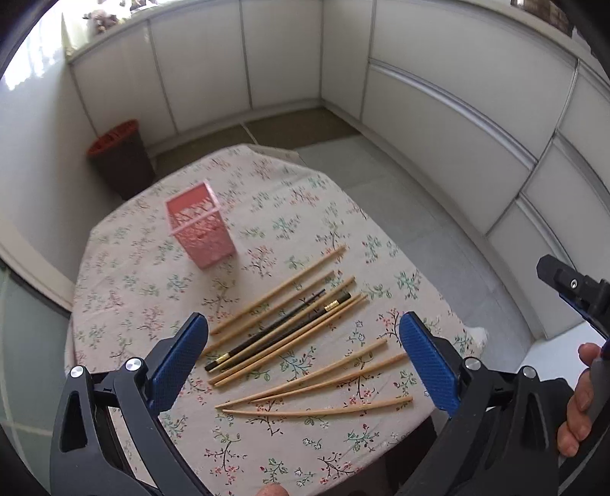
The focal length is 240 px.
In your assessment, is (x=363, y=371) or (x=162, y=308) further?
(x=162, y=308)

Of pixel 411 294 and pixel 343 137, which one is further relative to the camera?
pixel 343 137

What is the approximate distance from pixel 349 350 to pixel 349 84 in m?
1.10

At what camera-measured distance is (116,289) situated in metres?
0.33

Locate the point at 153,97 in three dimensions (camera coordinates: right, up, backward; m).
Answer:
(-0.698, 0.700, -0.742)

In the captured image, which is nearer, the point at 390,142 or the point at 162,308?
the point at 162,308

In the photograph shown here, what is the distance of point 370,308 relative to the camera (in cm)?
31.7

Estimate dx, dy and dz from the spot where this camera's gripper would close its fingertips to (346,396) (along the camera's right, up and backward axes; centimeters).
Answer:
(5.2, -14.9, -12.1)

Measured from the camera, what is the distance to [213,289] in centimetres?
33.5

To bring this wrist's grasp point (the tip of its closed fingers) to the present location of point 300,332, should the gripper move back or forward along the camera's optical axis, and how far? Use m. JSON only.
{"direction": "forward", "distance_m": 0.165}

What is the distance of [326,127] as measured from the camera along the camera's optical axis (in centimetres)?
109.1

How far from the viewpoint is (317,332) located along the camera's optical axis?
0.984 ft

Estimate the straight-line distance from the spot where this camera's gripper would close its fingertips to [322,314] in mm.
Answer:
189

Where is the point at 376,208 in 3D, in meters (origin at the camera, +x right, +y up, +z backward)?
(0.246, 0.145, -0.781)

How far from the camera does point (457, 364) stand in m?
0.07

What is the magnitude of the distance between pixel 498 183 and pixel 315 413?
2.316ft

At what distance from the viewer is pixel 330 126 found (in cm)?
109.5

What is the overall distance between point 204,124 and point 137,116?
0.37 m

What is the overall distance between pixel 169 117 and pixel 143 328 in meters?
1.04

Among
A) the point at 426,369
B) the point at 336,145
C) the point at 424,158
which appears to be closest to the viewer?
the point at 426,369

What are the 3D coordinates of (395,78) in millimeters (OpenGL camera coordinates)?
(331, 625, -644)

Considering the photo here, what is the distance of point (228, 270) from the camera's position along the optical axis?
353 millimetres

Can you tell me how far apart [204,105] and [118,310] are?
103.5 cm

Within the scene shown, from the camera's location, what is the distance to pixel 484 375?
55 mm

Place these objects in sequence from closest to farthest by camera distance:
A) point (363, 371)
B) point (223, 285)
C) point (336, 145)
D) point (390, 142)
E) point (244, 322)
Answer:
1. point (363, 371)
2. point (244, 322)
3. point (223, 285)
4. point (390, 142)
5. point (336, 145)

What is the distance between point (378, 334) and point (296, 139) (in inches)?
38.47

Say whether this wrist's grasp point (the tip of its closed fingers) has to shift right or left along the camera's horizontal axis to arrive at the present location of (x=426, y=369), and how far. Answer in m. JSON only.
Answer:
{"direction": "right", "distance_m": 0.050}
